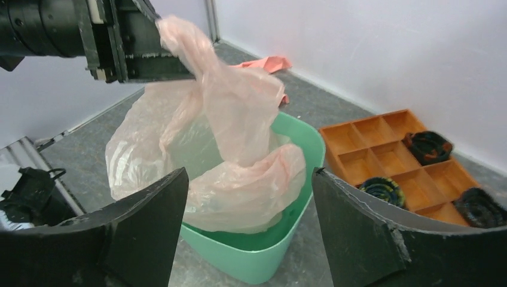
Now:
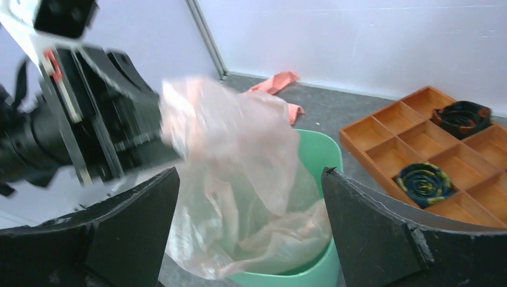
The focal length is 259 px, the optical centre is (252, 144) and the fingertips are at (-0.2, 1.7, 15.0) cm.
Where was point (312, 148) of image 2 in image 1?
[298, 141]
